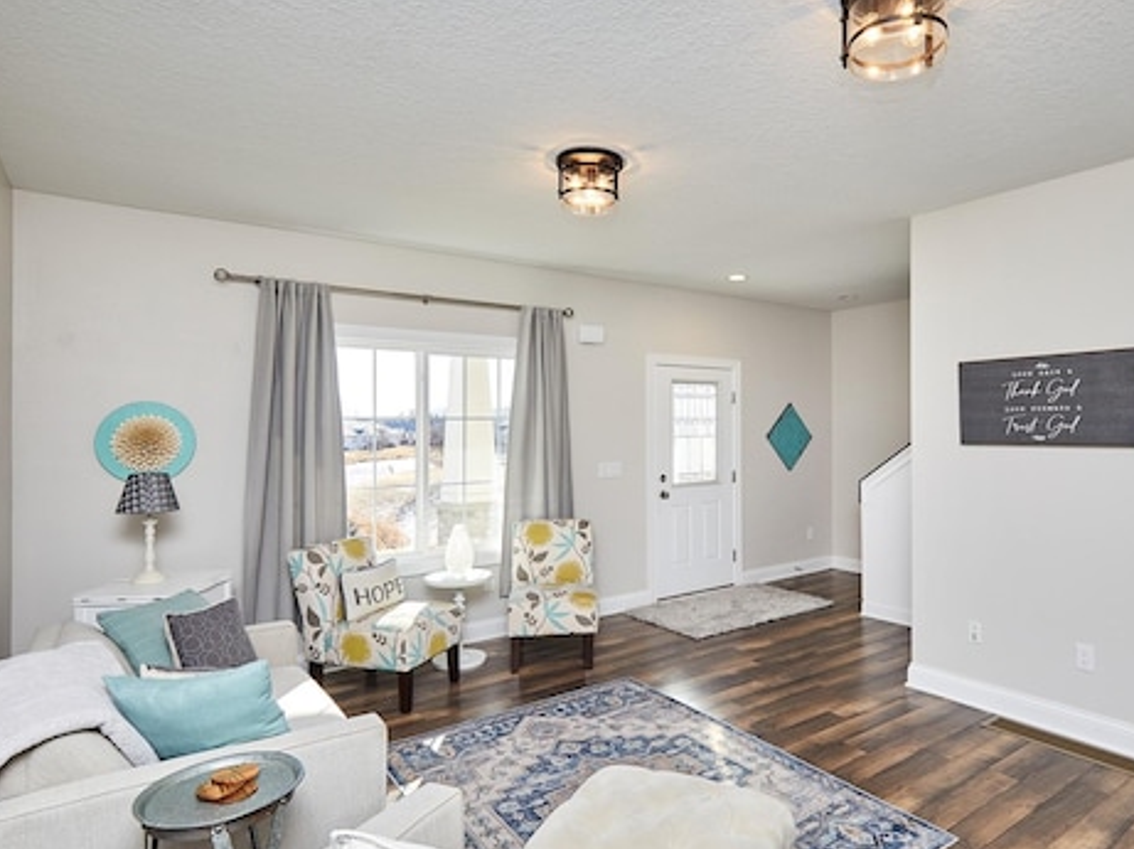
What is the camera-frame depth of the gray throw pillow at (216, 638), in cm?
269.3
